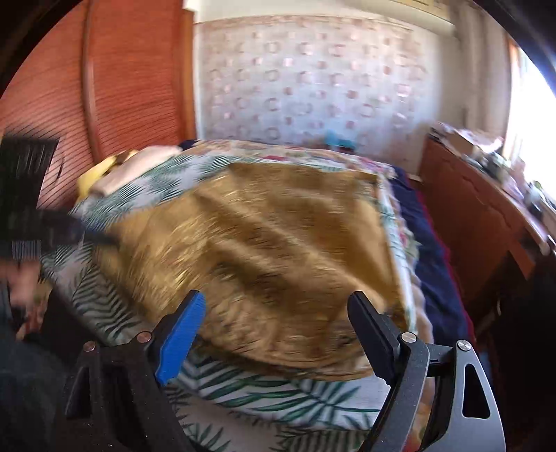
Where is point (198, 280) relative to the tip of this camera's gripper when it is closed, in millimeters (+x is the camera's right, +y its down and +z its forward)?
(-77, 7, 70)

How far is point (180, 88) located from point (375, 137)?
1.724m

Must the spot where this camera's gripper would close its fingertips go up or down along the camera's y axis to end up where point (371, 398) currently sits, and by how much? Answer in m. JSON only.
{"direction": "down", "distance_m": 0.125}

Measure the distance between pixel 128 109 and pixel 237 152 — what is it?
77.6 centimetres

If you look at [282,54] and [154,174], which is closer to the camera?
[154,174]

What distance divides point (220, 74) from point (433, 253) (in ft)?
7.528

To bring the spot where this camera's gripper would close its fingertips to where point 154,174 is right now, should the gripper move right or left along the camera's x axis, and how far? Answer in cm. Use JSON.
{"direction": "left", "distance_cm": 33.5}

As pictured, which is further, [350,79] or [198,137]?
[198,137]

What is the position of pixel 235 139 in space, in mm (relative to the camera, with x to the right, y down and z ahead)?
(-435, -1028, 2099)

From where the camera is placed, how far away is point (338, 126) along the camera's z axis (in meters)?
1.802

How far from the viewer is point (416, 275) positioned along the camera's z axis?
63.6cm

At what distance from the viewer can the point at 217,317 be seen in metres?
0.180

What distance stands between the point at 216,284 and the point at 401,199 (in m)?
1.098

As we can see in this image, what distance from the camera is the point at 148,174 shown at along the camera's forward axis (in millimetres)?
506

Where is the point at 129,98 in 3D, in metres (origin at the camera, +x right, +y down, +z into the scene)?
(-0.701, -0.657, 0.689)

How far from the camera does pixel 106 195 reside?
1.390 ft

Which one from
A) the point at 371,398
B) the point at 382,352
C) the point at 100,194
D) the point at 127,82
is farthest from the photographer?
the point at 127,82

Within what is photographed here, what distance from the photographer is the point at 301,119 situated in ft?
6.035

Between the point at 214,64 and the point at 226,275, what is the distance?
7.629 feet

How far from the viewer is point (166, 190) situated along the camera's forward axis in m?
0.441

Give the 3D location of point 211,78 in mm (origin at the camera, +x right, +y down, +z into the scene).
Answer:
(-669, -1623, 1705)

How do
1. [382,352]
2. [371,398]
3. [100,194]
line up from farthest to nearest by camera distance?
[100,194], [371,398], [382,352]

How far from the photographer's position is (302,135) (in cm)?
193.6

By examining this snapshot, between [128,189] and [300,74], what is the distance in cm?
185.6

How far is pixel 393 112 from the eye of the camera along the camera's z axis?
5.082ft

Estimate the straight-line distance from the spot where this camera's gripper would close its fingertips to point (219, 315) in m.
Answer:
0.082
